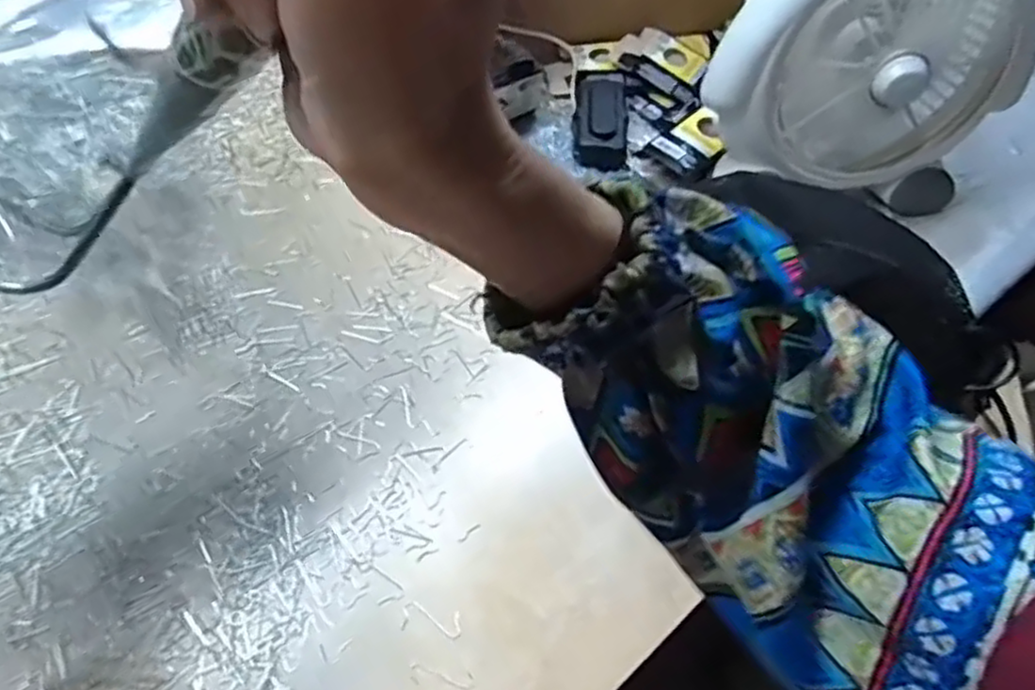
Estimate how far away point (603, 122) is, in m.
0.670
